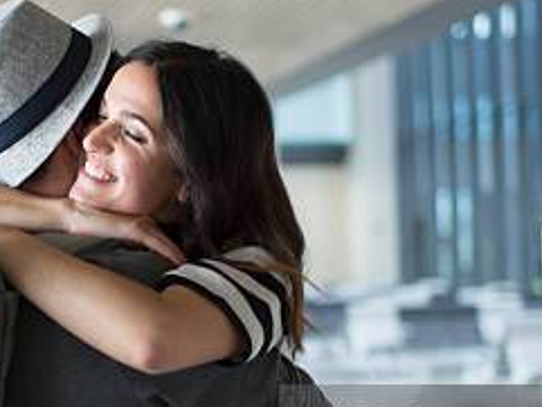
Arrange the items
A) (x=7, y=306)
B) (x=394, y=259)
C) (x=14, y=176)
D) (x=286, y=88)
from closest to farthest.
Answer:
1. (x=7, y=306)
2. (x=14, y=176)
3. (x=286, y=88)
4. (x=394, y=259)

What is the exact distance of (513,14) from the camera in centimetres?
2210

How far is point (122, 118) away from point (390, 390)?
28.4ft

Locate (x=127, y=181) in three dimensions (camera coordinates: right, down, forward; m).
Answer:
(-0.14, -0.02, 1.19)

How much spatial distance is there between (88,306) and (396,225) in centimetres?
2705

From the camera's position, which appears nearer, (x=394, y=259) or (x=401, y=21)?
(x=401, y=21)

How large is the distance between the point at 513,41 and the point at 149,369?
71.0 ft

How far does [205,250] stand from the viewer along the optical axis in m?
1.21

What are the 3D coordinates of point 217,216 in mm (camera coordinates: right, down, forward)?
(-52, 13, 1186)

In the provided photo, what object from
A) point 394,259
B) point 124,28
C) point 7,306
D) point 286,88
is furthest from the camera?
point 394,259

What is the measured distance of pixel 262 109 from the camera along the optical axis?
1.21m

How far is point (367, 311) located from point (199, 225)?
1340 cm

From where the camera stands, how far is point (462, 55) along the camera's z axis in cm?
2434

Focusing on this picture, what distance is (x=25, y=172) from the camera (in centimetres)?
127

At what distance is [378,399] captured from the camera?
8.73 metres

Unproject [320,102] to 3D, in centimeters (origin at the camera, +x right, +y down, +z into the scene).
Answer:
(120, -249, 3082)

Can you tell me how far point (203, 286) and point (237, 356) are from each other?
0.25 feet

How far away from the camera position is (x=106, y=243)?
115 cm

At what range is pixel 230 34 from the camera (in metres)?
9.10

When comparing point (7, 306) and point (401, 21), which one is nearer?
point (7, 306)

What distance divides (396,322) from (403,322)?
0.31ft

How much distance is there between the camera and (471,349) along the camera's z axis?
1450 centimetres

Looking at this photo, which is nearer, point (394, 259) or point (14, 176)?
point (14, 176)
